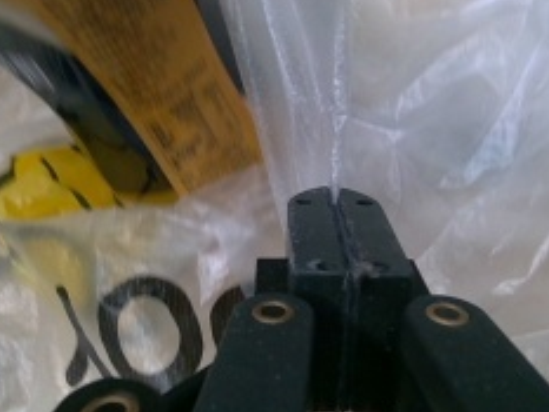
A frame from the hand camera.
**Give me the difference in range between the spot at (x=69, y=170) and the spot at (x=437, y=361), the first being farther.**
~10.1 centimeters.

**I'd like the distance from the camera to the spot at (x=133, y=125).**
~11.5 centimeters.

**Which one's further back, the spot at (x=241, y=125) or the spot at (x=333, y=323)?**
The spot at (x=241, y=125).

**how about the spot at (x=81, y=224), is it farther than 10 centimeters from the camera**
Yep.

